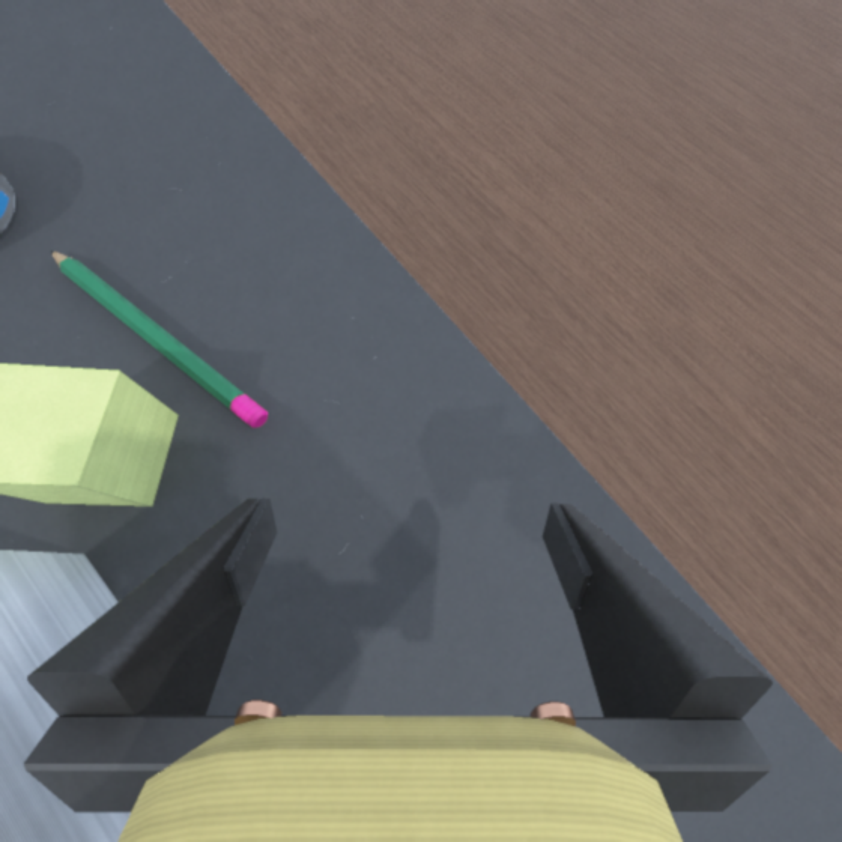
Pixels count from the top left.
Only counting the approach direction, the surface at (241, 175) is forward of the fingertip plane by 20.0 cm.
Only counting the approach direction, the pencil located at (163, 342) is forward of the fingertip plane by 9.4 cm.
Only counting the approach direction, the cube located at (80, 436) is forward of the fingertip plane by 3.0 cm.
Only counting the approach direction, the surface at (166, 158) is forward of the fingertip plane by 20.4 cm.
Only counting the approach direction, the surface at (594, 517) is forward of the fingertip plane by 5.2 cm.
You point straight at the surface at (166, 158) after moving 15.3 cm to the left and 10.3 cm up.
The alignment correction needed for the cube located at (80, 436) in the end effector's frame is 10.9 cm to the left and 0.8 cm up.
For pointing at the pencil located at (163, 342), the required shift in the wrist image is up.
